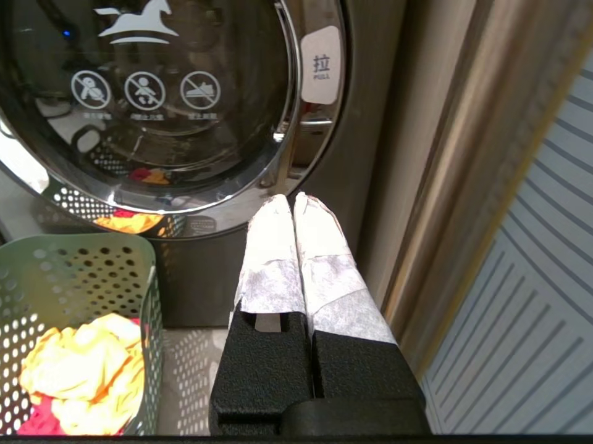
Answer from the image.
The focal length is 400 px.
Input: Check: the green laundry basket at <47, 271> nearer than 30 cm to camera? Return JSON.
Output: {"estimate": false}
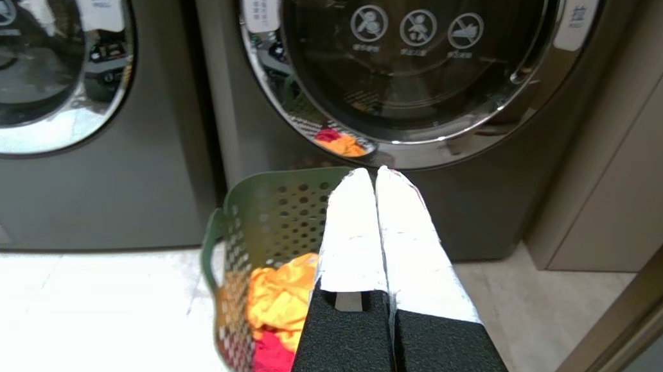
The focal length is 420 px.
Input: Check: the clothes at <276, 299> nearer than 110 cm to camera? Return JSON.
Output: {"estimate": true}
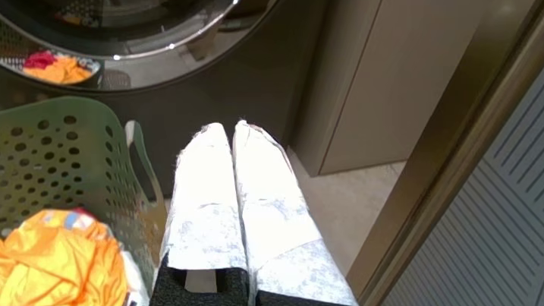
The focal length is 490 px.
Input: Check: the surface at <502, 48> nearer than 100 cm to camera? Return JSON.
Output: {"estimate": true}
